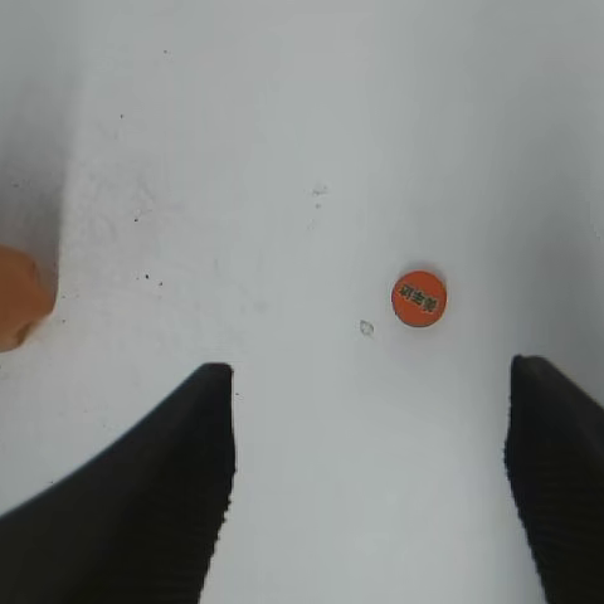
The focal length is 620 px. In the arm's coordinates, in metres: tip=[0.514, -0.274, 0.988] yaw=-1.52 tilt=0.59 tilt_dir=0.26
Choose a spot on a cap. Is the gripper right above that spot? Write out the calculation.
Cap: pixel (419, 296)
Where the gripper would land: (421, 386)
Offset right in the picture ≈ 0.001 m
Offset up in the picture ≈ 0.046 m
Picture right, in the arm's axes = (cos(yaw), sin(yaw)) = (cos(-1.52), sin(-1.52)) = (0.051, -0.999)
Picture up, in the arm's axes = (-sin(yaw), cos(yaw)) = (0.999, 0.051)
Move = offset right * picture right + offset up * picture up = 0.001 * (0.051, -0.999) + 0.046 * (0.999, 0.051) = (0.046, 0.001) m
Target = tip + move = (0.514, -0.274) + (0.046, 0.001) = (0.560, -0.273) m
Length of the move = sqrt(0.046^2 + 0.001^2) = 0.046 m
Lined up (within 0.02 m)? 0.046 >= 0.02, so no
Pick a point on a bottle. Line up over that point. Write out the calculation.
Bottle: pixel (5, 296)
Where the gripper would land: (421, 386)
Offset right in the picture ≈ -0.213 m
Offset up in the picture ≈ 0.050 m
Picture right, in the arm's axes = (cos(yaw), sin(yaw)) = (cos(-1.52), sin(-1.52)) = (0.051, -0.999)
Picture up, in the arm's axes = (-sin(yaw), cos(yaw)) = (0.999, 0.051)
Move = offset right * picture right + offset up * picture up = -0.213 * (0.051, -0.999) + 0.050 * (0.999, 0.051) = (0.039, 0.215) m
Target = tip + move = (0.514, -0.274) + (0.039, 0.215) = (0.553, -0.059) m
Length of the move = sqrt(0.039^2 + 0.215^2) = 0.219 m
Lined up before moving (within 0.02 m)? 0.219 >= 0.02, so no
